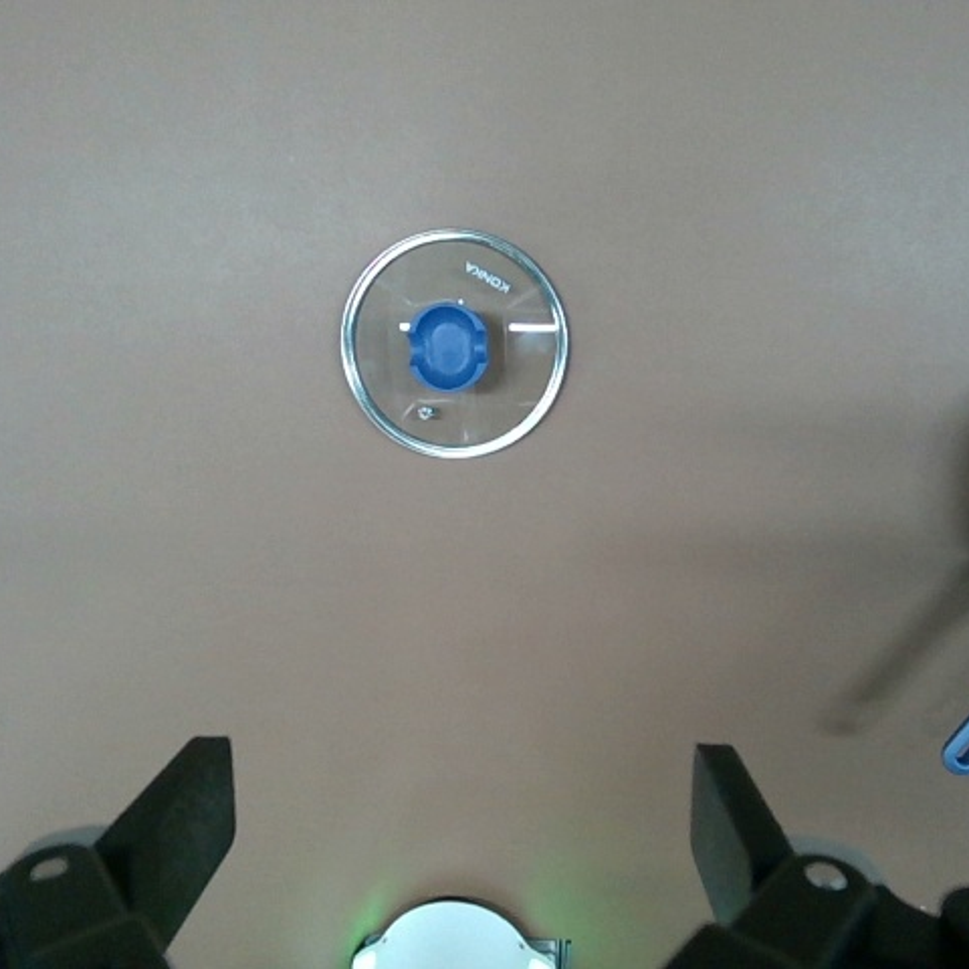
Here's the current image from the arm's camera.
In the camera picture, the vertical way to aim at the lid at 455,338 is up.
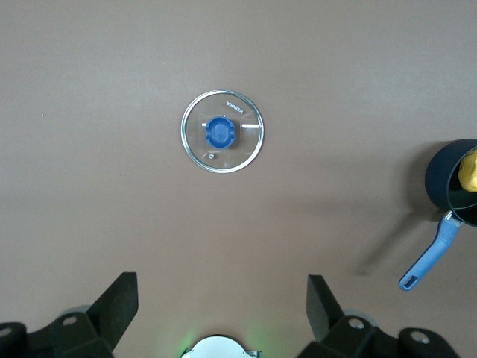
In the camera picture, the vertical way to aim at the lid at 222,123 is up.
